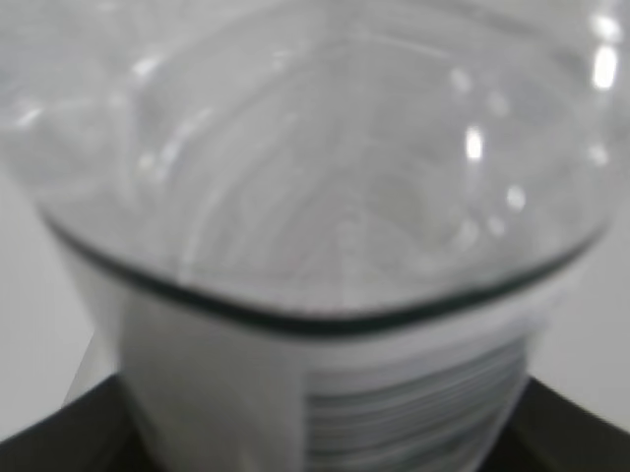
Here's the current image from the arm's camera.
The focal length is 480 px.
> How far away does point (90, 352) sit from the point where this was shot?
467 millimetres
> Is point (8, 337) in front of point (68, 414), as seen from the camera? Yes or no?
no
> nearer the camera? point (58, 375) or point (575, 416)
point (575, 416)
